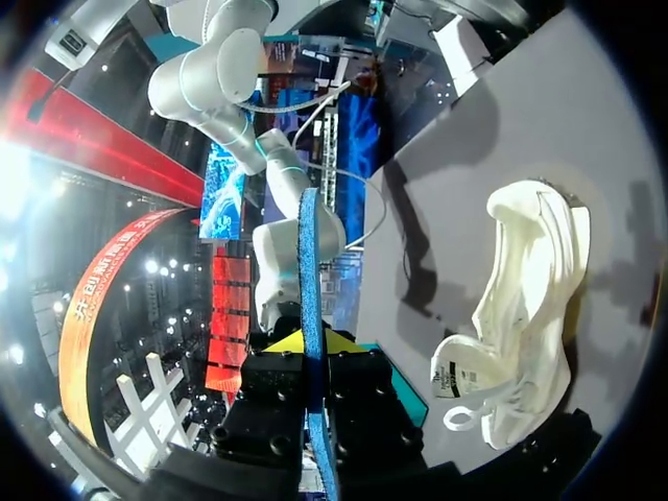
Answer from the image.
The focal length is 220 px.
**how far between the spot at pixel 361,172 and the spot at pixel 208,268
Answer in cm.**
Around 465.4 cm.

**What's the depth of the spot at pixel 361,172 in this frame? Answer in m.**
Close to 2.365 m.

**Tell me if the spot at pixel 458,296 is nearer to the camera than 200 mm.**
no

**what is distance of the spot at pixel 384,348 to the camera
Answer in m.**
0.628 m or so.

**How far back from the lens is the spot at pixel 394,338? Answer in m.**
About 0.569 m from the camera.

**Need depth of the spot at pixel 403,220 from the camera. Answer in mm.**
Its depth is about 566 mm.

